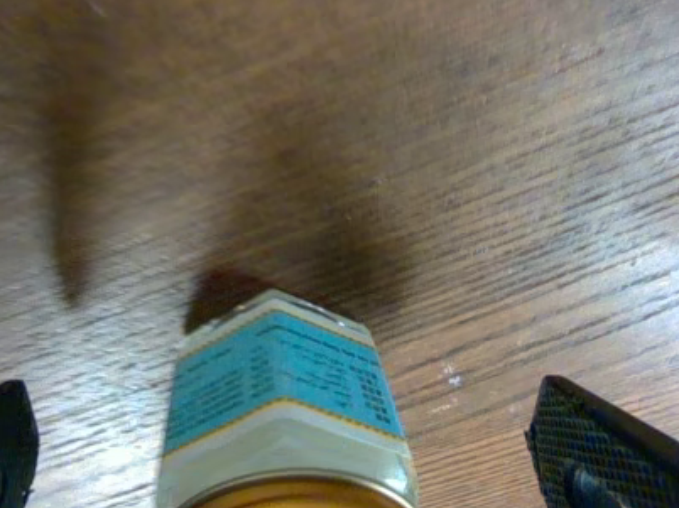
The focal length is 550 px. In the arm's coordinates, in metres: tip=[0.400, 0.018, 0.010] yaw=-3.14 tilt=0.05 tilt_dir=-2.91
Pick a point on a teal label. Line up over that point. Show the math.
Teal label: at (281, 362)
Spot straight below the gripper: (280, 339)
Error right in the image ≈ 0.000 m
Error up in the image ≈ 0.013 m, after correcting for the viewing angle (in raw pixels, the point is below the landing spot)
Image right, in the arm's axes = (cos(yaw), sin(yaw)) = (cos(-3.14), sin(-3.14)) = (-1.000, -0.002)
Image up, in the arm's axes = (-sin(yaw), cos(yaw)) = (0.002, -1.000)
Move = error right × image right + error up × image up = 0.000 × (-1.000, -0.002) + 0.013 × (0.002, -1.000) = (0.000, -0.013) m
Goal = tip + move = (0.400, 0.018) + (0.000, -0.013) = (0.400, 0.005) m
Distance to move = √(0.000² + (-0.013)²) = 0.013 m
Lined up to begin with (within 0.02 m)? 0.013 < 0.02, so yes
